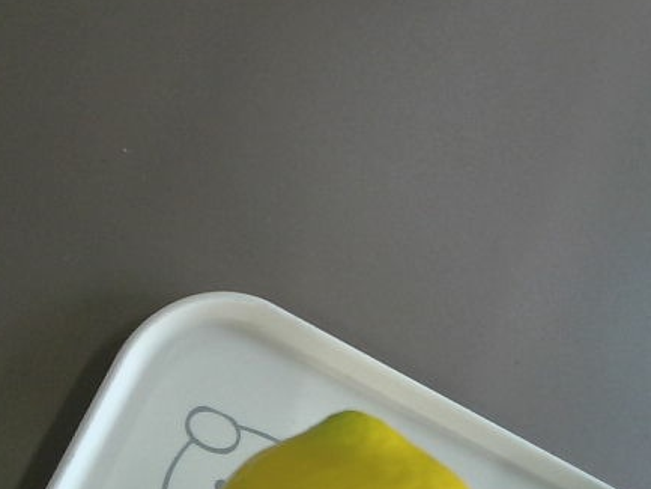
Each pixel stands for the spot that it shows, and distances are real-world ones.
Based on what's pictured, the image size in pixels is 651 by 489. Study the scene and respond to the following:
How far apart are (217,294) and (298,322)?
0.091ft

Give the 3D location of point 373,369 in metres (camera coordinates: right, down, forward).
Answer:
(0.016, 0.042, 0.232)

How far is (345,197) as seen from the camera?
0.803ft

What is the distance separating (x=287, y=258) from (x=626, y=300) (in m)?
0.146

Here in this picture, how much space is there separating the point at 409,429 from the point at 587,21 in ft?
0.594

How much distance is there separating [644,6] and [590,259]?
114 mm

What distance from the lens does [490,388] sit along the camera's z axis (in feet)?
0.851

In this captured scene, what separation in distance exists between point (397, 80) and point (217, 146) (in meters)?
0.073

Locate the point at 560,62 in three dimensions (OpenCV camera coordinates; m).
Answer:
(0.093, -0.072, 0.288)

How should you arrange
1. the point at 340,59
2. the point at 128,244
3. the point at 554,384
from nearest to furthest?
the point at 128,244 → the point at 340,59 → the point at 554,384

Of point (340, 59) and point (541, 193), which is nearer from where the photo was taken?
point (340, 59)

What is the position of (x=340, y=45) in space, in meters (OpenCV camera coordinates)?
(0.005, -0.070, 0.250)

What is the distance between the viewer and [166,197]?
22.1 centimetres

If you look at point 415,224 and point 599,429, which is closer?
point 415,224

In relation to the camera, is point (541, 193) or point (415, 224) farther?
point (541, 193)

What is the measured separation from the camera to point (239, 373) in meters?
0.221

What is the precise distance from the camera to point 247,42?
0.778 feet

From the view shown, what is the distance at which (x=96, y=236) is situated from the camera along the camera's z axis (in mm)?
211

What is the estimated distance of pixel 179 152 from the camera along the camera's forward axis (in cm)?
22.4

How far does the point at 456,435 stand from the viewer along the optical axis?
0.249 metres

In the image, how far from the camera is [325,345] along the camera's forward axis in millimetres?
226

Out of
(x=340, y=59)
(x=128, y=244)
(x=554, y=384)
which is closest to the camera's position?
(x=128, y=244)

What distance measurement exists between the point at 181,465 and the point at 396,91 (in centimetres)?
14.9
